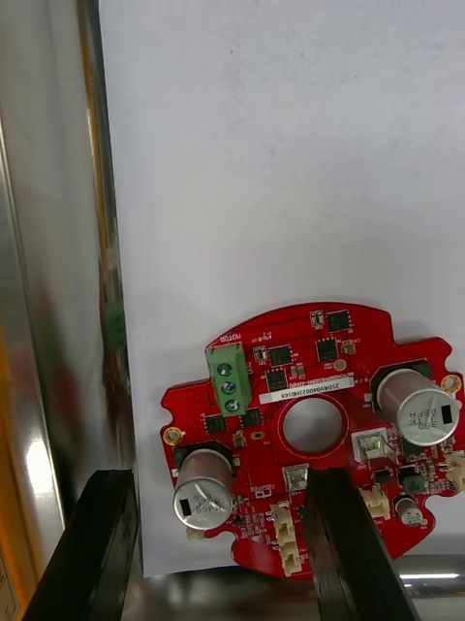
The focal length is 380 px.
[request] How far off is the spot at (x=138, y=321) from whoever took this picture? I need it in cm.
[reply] 10.8
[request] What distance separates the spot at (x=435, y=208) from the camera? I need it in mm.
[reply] 101
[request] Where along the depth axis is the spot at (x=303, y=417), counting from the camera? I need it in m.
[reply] 0.116
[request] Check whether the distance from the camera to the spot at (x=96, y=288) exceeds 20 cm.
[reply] nope
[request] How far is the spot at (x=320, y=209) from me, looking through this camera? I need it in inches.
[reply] 3.9
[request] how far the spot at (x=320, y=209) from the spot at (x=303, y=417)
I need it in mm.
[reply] 62
